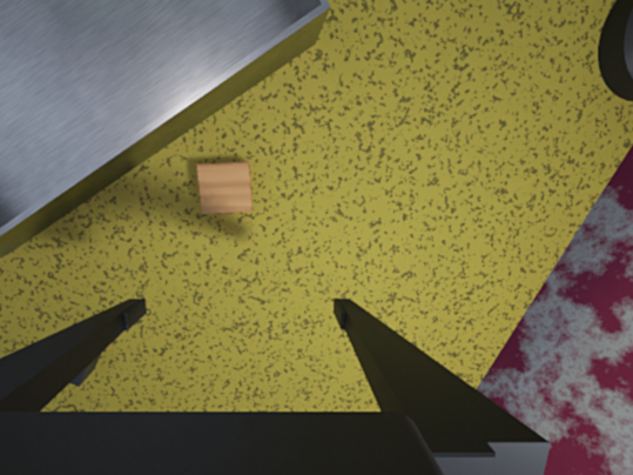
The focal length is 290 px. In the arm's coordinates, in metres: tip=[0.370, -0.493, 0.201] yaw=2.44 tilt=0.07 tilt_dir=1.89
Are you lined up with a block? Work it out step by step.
Block: pixel (224, 187)
Going straight down, the gripper lands at: (248, 253)
Gap right in the image: about -0.015 m
Gap up in the image: about 0.055 m
Image right, in the arm's axes = (cos(yaw), sin(yaw)) = (cos(2.44), sin(2.44)) = (-0.764, 0.645)
Image up, in the arm's axes = (-sin(yaw), cos(yaw)) = (-0.645, -0.764)
Move = gap right * image right + gap up * image up = -0.015 * (-0.764, 0.645) + 0.055 * (-0.645, -0.764) = (-0.024, -0.052) m
Target = tip + move = (0.370, -0.493) + (-0.024, -0.052) = (0.346, -0.545) m
Distance to move = sqrt((-0.024)^2 + (-0.052)^2) = 0.057 m
Lined up (within 0.02 m)? 0.057 >= 0.02, so no
